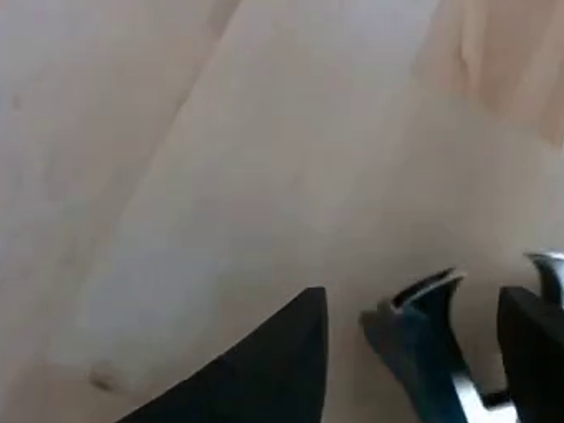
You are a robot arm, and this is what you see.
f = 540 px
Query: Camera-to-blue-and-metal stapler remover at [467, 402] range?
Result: 9.9cm
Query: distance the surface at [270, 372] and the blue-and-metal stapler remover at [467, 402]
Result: 5.0cm
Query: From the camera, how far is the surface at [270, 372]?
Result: 7.0cm
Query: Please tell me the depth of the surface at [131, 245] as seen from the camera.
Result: 11.9cm
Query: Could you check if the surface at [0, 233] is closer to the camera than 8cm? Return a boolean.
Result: false
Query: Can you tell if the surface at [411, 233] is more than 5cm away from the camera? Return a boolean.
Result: true
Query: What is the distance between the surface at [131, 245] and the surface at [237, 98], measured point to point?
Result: 4.0cm
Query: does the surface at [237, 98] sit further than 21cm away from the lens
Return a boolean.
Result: false
